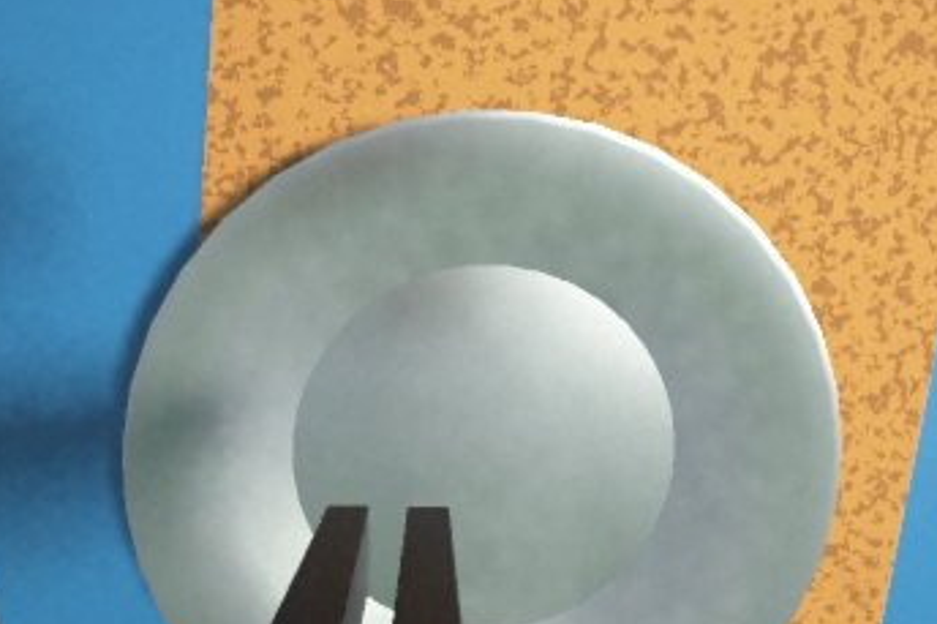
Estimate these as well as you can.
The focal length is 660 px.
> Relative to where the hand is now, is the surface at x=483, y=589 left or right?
right
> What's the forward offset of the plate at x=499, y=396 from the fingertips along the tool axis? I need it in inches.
approximately 4.4 inches
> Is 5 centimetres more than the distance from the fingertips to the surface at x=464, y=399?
no
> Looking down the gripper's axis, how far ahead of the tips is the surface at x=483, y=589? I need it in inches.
approximately 4.4 inches
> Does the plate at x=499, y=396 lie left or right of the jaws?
right
